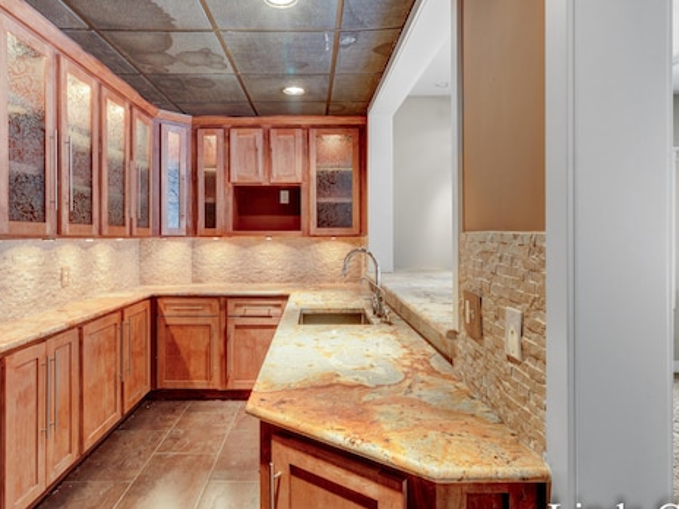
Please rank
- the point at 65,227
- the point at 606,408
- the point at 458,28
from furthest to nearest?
1. the point at 65,227
2. the point at 458,28
3. the point at 606,408

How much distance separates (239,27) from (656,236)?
7.33ft

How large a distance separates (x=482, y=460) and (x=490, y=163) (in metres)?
0.77

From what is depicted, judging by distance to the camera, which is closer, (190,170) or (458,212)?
(458,212)

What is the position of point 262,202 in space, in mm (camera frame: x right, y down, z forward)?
(-789, -529, 4589)

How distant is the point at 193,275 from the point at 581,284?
4157 millimetres

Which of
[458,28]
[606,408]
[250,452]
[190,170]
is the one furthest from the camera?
[190,170]

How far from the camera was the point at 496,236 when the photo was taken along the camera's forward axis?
125 centimetres

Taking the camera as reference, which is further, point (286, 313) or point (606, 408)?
point (286, 313)

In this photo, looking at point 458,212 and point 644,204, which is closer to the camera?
point 644,204

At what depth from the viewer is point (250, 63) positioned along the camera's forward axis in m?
2.93

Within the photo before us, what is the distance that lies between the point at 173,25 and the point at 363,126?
224cm

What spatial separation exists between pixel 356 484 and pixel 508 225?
2.45ft

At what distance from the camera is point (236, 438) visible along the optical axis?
3189 mm

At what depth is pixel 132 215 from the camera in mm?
3484

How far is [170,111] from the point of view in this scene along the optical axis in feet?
13.2

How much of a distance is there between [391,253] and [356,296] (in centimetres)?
69

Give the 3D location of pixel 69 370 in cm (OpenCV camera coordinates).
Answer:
(-151, 65, 246)

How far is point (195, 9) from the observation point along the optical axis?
2205 millimetres

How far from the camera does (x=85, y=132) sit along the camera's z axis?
277 centimetres

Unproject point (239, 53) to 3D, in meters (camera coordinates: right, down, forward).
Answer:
(-0.62, -1.24, 2.76)

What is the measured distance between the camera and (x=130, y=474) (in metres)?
2.63

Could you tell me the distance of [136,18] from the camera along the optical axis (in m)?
2.27
